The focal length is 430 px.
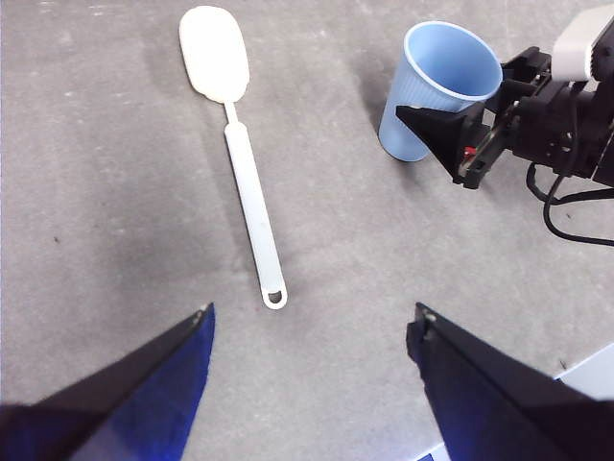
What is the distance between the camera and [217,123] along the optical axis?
1.343 feet

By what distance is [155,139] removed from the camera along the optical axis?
1.267ft

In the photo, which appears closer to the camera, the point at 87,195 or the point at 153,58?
the point at 87,195

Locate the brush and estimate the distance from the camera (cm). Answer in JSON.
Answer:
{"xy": [250, 206], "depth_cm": 36.2}

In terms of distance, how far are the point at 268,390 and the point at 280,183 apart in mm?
315

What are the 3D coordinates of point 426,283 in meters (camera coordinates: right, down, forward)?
(0.102, 0.048, 0.396)

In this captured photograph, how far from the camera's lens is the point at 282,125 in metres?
0.428

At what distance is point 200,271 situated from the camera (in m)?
0.348

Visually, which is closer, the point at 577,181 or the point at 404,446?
the point at 404,446

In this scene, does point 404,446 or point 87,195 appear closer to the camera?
point 404,446

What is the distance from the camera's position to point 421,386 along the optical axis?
83mm

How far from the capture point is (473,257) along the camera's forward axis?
42.1 centimetres

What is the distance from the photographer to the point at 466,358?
8.4 cm

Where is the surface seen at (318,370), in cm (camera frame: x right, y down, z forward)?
(0.3, 10.9, 34.1)

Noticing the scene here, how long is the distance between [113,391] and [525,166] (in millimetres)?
503

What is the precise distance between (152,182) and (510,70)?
321 millimetres

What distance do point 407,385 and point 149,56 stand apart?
42.8 centimetres

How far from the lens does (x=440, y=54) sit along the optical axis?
39.9cm
